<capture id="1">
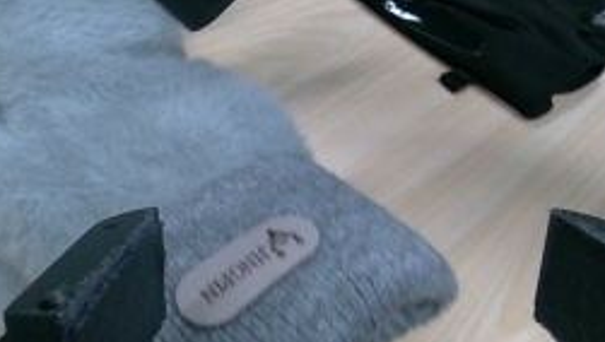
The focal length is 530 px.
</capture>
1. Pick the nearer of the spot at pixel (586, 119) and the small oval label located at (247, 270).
the small oval label located at (247, 270)
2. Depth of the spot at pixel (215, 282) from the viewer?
4.5 inches
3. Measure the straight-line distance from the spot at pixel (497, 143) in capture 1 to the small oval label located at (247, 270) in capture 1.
7.6 inches
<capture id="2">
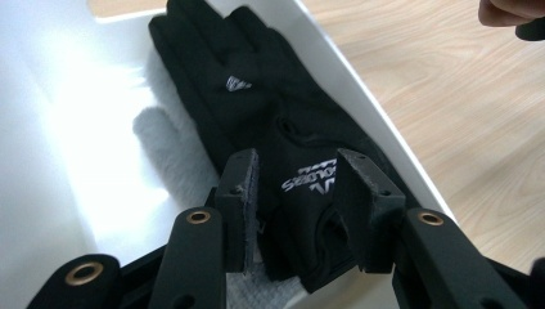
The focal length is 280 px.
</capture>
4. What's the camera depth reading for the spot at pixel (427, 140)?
11.5 inches
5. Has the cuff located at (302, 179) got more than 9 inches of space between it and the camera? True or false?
false
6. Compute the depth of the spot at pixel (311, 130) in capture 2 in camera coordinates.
6.0 inches
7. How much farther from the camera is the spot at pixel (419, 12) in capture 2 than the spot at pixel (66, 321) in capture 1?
13.1 inches
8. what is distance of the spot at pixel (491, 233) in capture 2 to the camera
10.1 inches
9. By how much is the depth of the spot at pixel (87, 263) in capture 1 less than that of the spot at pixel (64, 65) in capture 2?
5.8 inches
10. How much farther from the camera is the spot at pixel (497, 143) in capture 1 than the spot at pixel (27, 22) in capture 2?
3.2 inches
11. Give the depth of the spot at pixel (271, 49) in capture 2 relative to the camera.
7.6 inches
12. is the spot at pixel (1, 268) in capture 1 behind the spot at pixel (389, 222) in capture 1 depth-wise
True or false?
true
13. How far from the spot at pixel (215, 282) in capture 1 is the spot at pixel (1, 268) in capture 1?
3.5 inches
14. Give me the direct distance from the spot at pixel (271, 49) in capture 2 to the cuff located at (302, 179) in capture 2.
4.0 inches
